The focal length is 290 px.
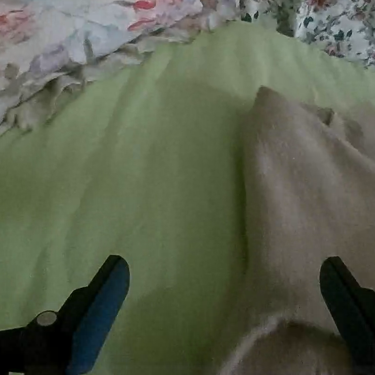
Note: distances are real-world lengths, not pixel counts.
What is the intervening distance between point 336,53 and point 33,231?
41.1 centimetres

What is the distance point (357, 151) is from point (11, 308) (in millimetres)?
263

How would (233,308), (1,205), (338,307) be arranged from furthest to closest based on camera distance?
(1,205) → (233,308) → (338,307)

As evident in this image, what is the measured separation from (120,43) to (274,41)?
186 mm

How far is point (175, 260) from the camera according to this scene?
0.538ft

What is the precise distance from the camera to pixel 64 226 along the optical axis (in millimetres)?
173

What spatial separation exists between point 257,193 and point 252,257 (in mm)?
45

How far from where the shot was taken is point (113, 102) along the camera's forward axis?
243 millimetres

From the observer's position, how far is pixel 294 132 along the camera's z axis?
0.636 feet

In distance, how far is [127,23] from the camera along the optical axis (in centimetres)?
25.5

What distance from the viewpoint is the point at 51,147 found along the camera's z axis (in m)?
0.213

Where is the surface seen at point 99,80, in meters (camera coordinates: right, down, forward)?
(-0.087, -0.101, 0.258)

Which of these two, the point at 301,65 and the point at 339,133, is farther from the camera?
the point at 301,65

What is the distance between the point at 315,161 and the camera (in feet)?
0.603

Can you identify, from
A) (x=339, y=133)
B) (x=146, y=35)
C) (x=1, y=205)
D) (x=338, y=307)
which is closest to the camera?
(x=338, y=307)

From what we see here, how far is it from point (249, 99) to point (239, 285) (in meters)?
0.167

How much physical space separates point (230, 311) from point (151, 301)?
1.69 inches

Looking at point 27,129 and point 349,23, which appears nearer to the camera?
point 27,129

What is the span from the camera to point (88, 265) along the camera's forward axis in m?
0.158

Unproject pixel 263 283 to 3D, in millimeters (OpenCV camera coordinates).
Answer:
(41, 54, 152)

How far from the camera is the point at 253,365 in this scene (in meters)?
0.123

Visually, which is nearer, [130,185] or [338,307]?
[338,307]

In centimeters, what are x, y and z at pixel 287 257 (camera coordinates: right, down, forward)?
(5.8, 4.2, 16.1)
